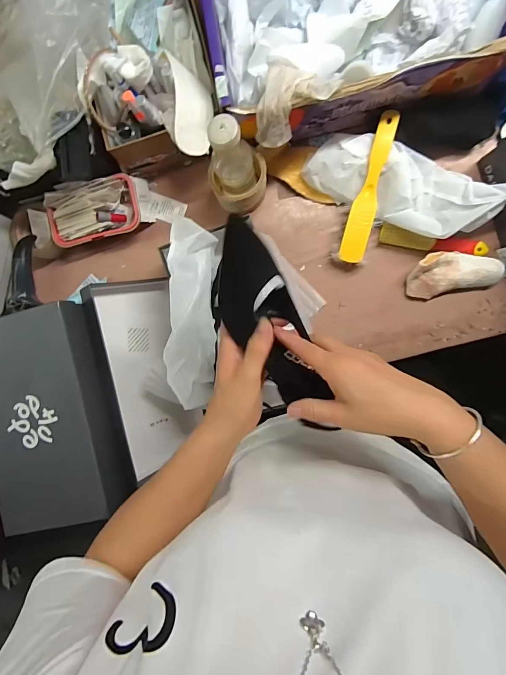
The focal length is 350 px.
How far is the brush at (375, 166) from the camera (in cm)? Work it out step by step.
Opposite edges: (391, 110), (348, 263)
Actual size across the view ≈ 25.3 cm
Apparent size = sqrt((391 - 348)^2 + (263 - 110)^2) = 159 px
Distance = focal length * actual size / apparent size = 350 * 25.3 / 159 = 55.7 cm
